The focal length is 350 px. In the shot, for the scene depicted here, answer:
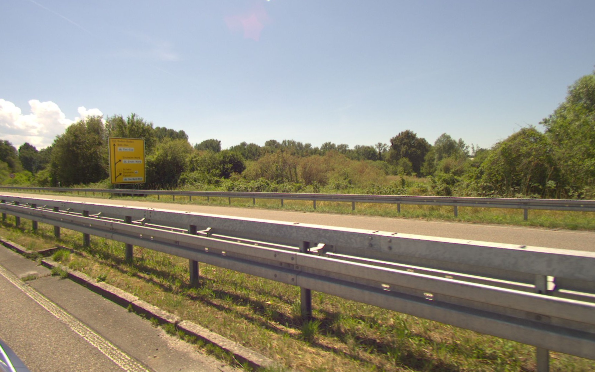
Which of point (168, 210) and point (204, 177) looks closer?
point (168, 210)

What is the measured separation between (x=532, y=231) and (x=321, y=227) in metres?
5.71

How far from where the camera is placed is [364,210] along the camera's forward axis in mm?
15378

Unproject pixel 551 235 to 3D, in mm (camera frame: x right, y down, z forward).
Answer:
(6259, 1177, 9011)

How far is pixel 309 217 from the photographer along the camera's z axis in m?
14.0

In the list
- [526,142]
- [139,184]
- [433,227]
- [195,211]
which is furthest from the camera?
[139,184]

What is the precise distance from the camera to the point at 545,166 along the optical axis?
1409 centimetres

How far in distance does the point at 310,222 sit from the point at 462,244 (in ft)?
19.0

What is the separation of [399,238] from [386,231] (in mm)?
1060

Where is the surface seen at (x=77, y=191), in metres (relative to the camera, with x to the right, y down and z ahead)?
(-27.01, 0.63, 42.00)

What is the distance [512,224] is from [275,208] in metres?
9.89

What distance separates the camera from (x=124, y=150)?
31.7 m

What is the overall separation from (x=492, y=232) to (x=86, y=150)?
48760 mm

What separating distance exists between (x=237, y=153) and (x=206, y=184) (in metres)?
7.86

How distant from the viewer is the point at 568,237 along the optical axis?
28.3ft

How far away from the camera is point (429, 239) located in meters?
8.64

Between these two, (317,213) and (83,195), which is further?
(83,195)

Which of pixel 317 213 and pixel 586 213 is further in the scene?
pixel 317 213

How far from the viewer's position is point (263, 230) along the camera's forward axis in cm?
1074

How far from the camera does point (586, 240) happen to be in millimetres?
8362

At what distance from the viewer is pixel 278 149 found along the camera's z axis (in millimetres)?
31384

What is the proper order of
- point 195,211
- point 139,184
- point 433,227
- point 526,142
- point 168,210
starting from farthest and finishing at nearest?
point 139,184 → point 168,210 → point 195,211 → point 526,142 → point 433,227

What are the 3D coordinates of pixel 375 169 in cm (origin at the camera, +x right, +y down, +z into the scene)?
(1031, -214, 4695)
